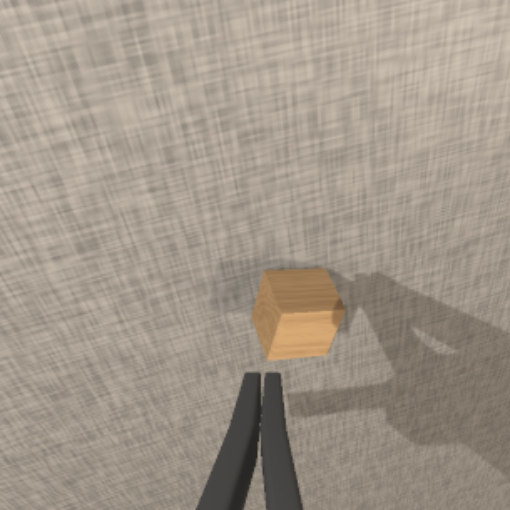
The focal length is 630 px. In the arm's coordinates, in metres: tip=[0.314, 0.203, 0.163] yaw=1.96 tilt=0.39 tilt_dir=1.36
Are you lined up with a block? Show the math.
Block: pixel (296, 313)
Going straight down, the gripper lands at: (193, 189)
Error right in the picture: about 0.028 m
Error up in the picture: about -0.046 m
Picture right, in the arm's axes = (cos(yaw), sin(yaw)) = (cos(1.96), sin(1.96)) = (-0.379, 0.925)
Picture up, in the arm's axes = (-sin(yaw), cos(yaw)) = (-0.925, -0.379)
Move = error right * picture right + error up * picture up = 0.028 * (-0.379, 0.925) + (-0.046) * (-0.925, -0.379) = (0.032, 0.043) m
Goal = tip + move = (0.314, 0.203) + (0.032, 0.043) = (0.346, 0.246) m
Distance to move = sqrt(0.032^2 + 0.043^2) = 0.054 m
Lined up (within 0.02 m)? 0.054 >= 0.02, so no
